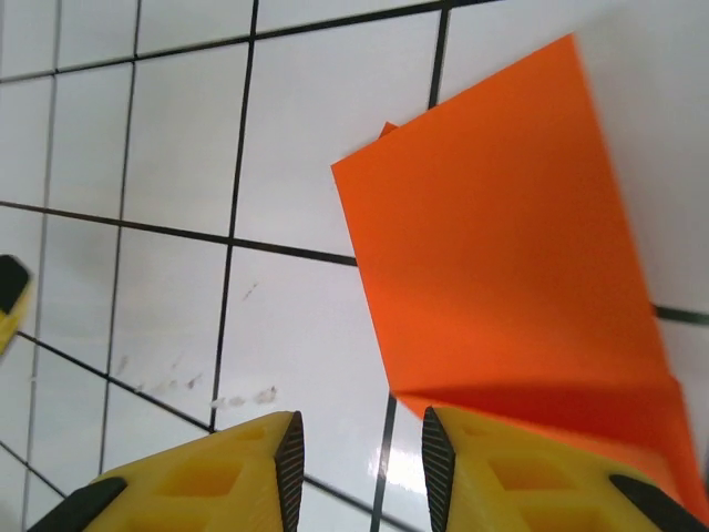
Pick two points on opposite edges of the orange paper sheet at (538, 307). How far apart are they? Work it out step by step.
Actual size ~ 9.3 cm
Opposite edges: (382, 356), (642, 276)
Size in the image = sqrt((642 - 382)**2 + (356 - 276)**2) = 272 px
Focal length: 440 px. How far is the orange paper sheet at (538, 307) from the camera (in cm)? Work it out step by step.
Distance = focal length * actual size / size in the image = 440 * 9.3 / 272 = 15.0 cm
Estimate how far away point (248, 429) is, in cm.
8.0
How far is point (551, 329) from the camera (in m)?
0.141
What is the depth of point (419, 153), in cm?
16.5
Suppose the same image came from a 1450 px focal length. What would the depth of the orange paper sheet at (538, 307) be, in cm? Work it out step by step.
Distance = focal length * actual size / size in the image = 1450 * 9.3 / 272 = 49.6 cm
